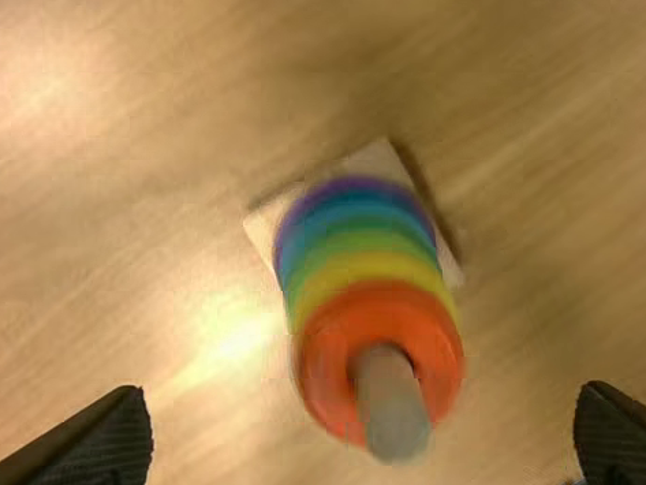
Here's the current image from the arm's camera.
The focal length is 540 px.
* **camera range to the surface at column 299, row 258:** 19 cm
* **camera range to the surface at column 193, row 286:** 29 cm
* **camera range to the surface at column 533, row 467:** 31 cm
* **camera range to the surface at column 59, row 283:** 29 cm
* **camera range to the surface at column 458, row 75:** 27 cm
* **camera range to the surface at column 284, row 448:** 31 cm
